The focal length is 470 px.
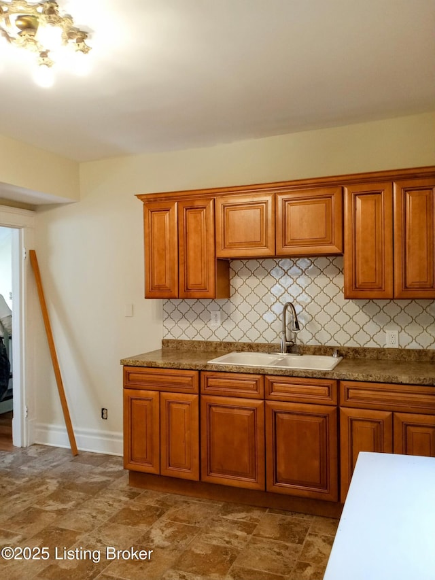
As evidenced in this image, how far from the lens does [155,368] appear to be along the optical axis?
3.30 metres

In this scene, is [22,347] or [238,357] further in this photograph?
[22,347]

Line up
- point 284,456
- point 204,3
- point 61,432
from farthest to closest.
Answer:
1. point 61,432
2. point 284,456
3. point 204,3

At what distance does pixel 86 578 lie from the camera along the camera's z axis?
91.0 inches

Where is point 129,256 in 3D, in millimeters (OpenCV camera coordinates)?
(-770, -297, 4105)

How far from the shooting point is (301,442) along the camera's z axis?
2912 millimetres

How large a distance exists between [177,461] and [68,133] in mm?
2500

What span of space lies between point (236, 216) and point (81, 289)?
175 cm

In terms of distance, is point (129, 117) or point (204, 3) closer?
point (204, 3)

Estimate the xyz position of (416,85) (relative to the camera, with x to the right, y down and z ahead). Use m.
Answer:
(1.15, -1.18, 2.71)

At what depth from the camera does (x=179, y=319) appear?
12.9 ft

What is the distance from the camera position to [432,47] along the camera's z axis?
2285 millimetres

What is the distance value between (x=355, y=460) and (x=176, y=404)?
1.21 meters

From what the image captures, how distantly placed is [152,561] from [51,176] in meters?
3.02

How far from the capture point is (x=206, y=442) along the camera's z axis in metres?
3.16

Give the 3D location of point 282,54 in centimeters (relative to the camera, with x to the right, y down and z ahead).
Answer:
(32, -117, 234)

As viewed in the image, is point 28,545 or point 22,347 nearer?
point 28,545

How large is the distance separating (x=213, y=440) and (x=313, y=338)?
104cm

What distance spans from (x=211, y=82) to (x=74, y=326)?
260cm

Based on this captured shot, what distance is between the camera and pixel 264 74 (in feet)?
8.41

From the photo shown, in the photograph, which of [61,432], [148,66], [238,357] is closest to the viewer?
[148,66]

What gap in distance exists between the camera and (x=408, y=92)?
282 cm

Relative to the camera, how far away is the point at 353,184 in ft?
9.92
